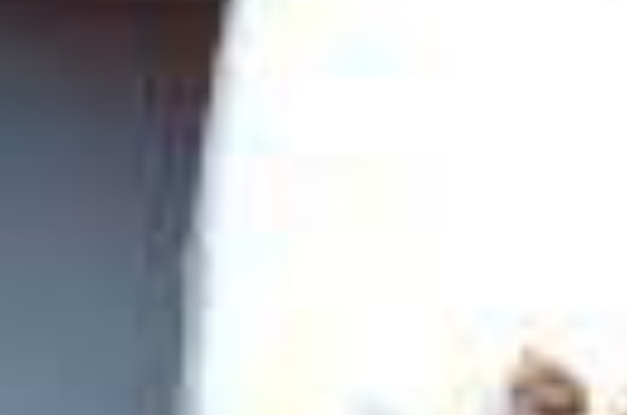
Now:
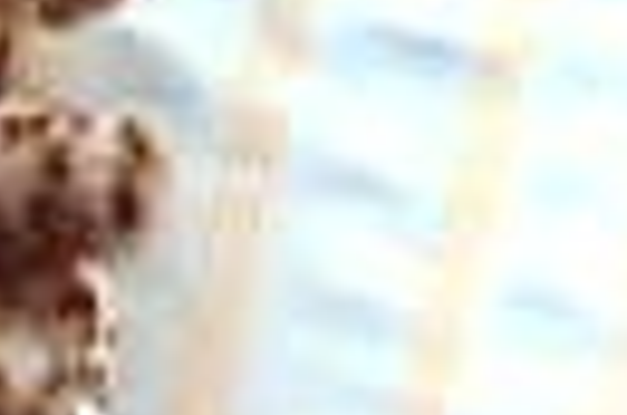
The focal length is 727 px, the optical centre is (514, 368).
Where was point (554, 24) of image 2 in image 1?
out of view
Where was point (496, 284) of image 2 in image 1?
out of view
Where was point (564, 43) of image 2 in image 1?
out of view
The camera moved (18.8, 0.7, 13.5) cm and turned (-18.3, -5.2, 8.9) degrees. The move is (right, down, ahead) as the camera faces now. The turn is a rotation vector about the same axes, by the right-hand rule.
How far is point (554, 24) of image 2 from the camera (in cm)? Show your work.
Same point in image 1: out of view, so can't triangulate
Depth ≈ 20.9 cm
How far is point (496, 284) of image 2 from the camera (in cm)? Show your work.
Same point in image 1: out of view, so can't triangulate
Depth ≈ 22.0 cm
